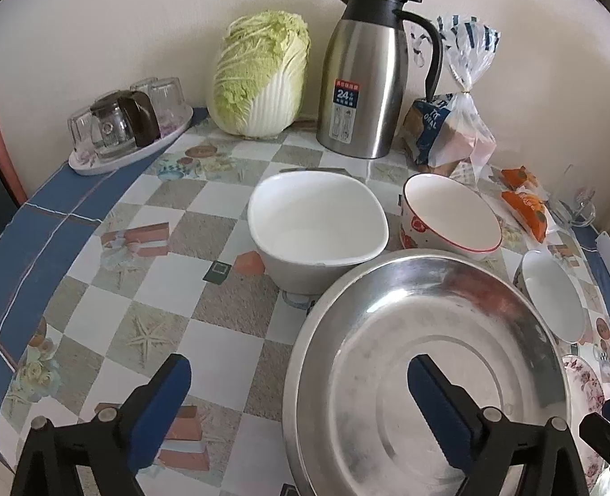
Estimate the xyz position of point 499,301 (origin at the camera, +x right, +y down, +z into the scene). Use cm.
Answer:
(16.9, 4.0, 19.1)

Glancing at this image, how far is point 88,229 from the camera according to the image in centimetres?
27.4

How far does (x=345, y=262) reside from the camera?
0.613 ft

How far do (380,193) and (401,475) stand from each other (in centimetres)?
31.3

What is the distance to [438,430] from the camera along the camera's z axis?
2.81 inches

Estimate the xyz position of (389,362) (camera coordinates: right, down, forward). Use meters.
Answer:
(0.060, 0.078, 0.173)

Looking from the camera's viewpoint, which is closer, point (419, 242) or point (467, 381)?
point (467, 381)

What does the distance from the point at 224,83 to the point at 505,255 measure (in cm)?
44.6

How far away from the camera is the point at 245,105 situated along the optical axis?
0.351m

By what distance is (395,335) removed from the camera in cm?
18.6

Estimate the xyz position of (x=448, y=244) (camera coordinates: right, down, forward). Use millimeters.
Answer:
(123, -6, 213)

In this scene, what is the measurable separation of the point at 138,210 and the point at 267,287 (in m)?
0.204

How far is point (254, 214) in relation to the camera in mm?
215

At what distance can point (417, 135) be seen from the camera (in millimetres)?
383

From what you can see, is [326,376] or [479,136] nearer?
[326,376]

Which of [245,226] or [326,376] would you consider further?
[245,226]

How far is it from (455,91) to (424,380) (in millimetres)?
417

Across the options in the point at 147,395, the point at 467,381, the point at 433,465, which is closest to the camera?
the point at 147,395

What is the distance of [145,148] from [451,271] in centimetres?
46.0

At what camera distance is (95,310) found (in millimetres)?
206

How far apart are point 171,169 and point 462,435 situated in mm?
421

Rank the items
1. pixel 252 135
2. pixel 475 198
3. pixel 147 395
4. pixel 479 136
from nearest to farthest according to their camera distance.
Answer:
1. pixel 147 395
2. pixel 475 198
3. pixel 479 136
4. pixel 252 135

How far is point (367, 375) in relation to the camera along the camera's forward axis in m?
0.165
